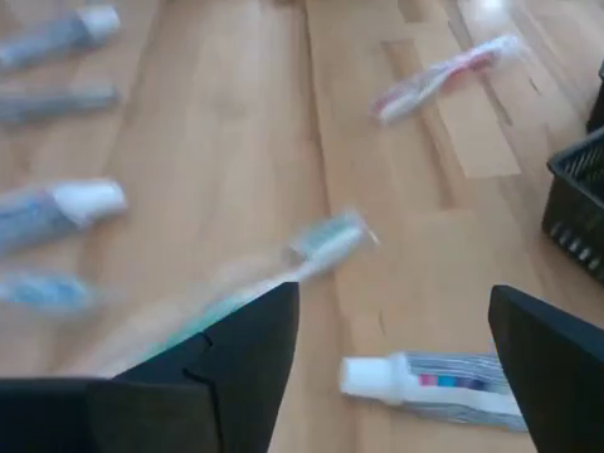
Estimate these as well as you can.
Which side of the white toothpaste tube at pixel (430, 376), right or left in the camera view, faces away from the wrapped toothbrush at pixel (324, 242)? right
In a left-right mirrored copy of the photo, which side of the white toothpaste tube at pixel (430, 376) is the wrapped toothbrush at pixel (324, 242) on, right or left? right
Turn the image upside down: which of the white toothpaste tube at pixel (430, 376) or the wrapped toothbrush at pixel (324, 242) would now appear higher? the white toothpaste tube
